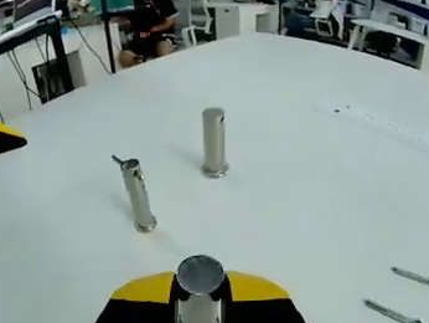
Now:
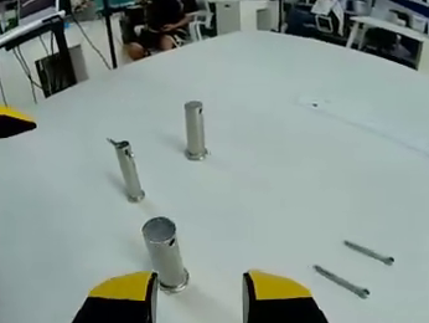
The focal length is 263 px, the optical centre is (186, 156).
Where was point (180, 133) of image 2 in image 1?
[195, 146]
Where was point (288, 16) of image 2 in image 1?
[287, 21]
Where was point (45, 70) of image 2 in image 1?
[43, 77]
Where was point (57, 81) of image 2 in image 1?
[55, 88]
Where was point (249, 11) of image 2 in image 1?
[249, 16]
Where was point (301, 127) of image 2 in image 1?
[326, 136]
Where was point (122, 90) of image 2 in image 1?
[124, 96]
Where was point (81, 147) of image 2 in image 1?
[79, 161]
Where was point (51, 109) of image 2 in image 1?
[46, 119]
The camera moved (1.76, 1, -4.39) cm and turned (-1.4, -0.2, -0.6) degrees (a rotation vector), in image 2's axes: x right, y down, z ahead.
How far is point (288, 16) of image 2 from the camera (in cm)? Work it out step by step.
In image 1: (287, 21)
Lens distortion: too large to triangulate
Depth by eye ≈ 353.1 cm
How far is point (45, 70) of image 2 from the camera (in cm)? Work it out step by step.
In image 1: (43, 77)
Lens distortion: too large to triangulate
Depth by eye ≈ 195.4 cm
